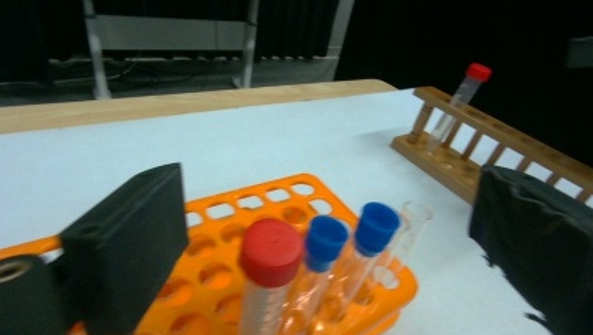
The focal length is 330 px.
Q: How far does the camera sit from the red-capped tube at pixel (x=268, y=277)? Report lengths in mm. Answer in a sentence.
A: The distance from the camera to the red-capped tube at pixel (x=268, y=277) is 95 millimeters.
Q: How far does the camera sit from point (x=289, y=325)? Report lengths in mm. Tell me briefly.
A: The distance from the camera to point (x=289, y=325) is 154 millimeters.
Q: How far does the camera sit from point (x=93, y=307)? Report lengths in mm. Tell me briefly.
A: The distance from the camera to point (x=93, y=307) is 63 millimeters.
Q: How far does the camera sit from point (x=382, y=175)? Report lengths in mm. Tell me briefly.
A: The distance from the camera to point (x=382, y=175) is 377 millimeters.
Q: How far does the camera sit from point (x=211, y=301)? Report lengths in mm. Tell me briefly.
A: The distance from the camera to point (x=211, y=301) is 164 millimeters.
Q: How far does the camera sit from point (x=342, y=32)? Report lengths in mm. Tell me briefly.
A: The distance from the camera to point (x=342, y=32) is 2662 millimeters.
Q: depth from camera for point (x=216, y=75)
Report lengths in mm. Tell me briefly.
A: The camera's distance to point (x=216, y=75) comes out to 2033 millimeters.
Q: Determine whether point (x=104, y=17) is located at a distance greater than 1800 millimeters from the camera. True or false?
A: False.
